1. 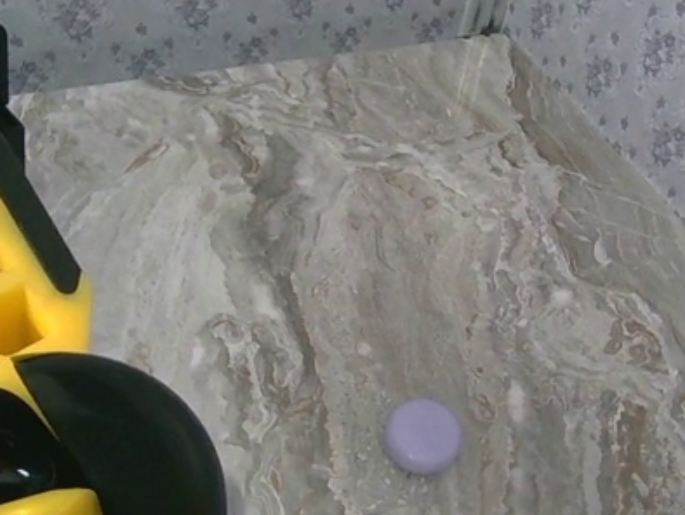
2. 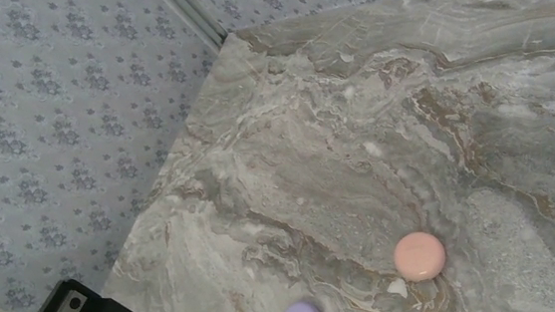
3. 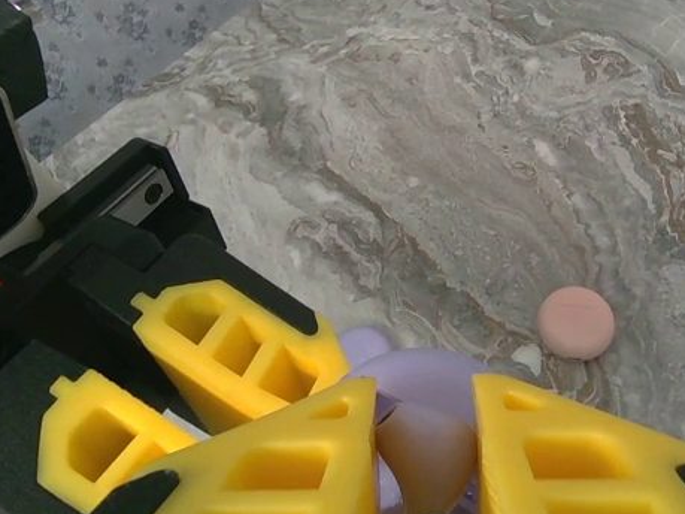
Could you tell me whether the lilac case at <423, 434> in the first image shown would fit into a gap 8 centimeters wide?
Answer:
yes
